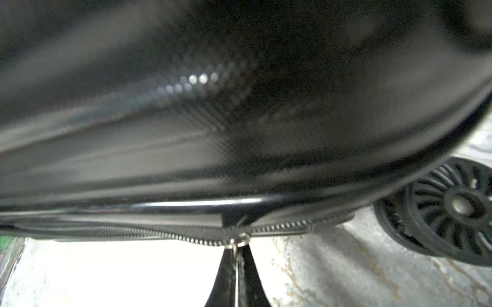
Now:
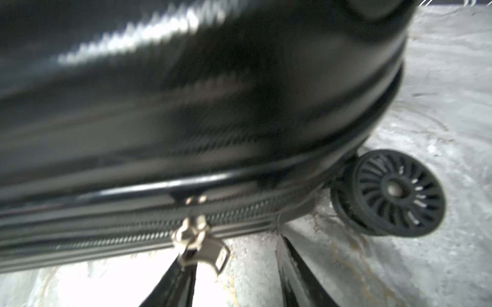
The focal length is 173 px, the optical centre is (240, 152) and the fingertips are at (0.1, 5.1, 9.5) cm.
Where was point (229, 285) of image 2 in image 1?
[286, 268]
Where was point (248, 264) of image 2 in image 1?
[305, 249]
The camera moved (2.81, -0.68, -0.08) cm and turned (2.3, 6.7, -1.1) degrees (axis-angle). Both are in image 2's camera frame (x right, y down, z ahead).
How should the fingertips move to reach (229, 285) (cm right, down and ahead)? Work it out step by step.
Match in image 1: (286, 268)
Lens distortion: small
With the camera's turn undone = (286, 268) rotated by (-2.3, -6.7, 1.1) degrees = (264, 276)
Disparity in x = 264 - 229 = 35 px
Pixels from centre = 264 - 240 = 24 px
Depth = (focal length × move right - pixels from centre × move ahead) / disparity = (173 × 2.81 - 24 × (-0.08)) / 35 = (486.13 - (-1.92)) / 35 = 488.05 / 35 = 13.9 cm
Right of the camera ≈ -0.9 cm
Down from the camera ≈ 10.1 cm
Offset = (right, down, depth) - fingertips = (-0.9, 10.1, 13.9) - (0.1, 5.1, 9.5) = (-1.0, 5.0, 4.4) cm
If I closed now, would that point be between the fingertips? no
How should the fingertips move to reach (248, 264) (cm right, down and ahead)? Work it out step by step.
Match in image 1: (305, 249)
Lens distortion: small
With the camera's turn undone = (305, 249) rotated by (-2.3, -6.7, 1.1) degrees = (282, 256)
Disparity in x = 282 - 248 = 34 px
Pixels from centre = 282 - 240 = 42 px
Depth = (focal length × move right - pixels from centre × move ahead) / disparity = (173 × 2.81 - 42 × (-0.08)) / 34 = (486.13 - (-3.36)) / 34 = 489.49 / 34 = 14.4 cm
Right of the camera ≈ 0.7 cm
Down from the camera ≈ 8.8 cm
Offset = (right, down, depth) - fingertips = (0.7, 8.8, 14.4) - (0.1, 5.1, 9.5) = (0.6, 3.7, 4.9) cm
If I closed now, would that point be between the fingertips? no
